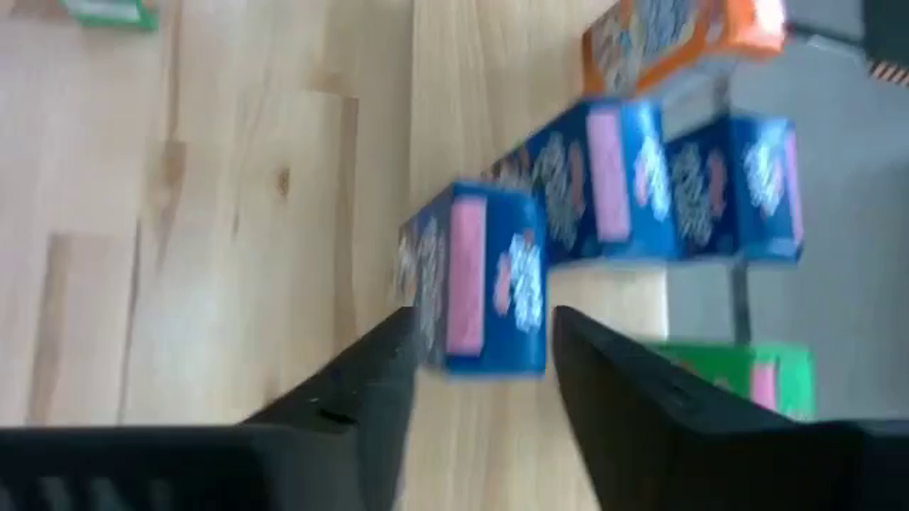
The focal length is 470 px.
**Question:** Along the image's horizontal axis, which side of the green box at pixel [739, 376] do the jaws fall on?
**Answer:** left

**Question:** Picture-wise, does getting the blue box at pixel [476, 277] to the orange box at pixel [682, 34] require moving it down or up?
**Answer:** up

**Question:** quick one: does the green box at pixel [739, 376] move right or left to get to the blue box at pixel [476, 277]?
**Answer:** left

**Question:** To get the blue box at pixel [476, 277] to the green box at pixel [739, 376], which way does it have to go in the frame: down or up?
**Answer:** down

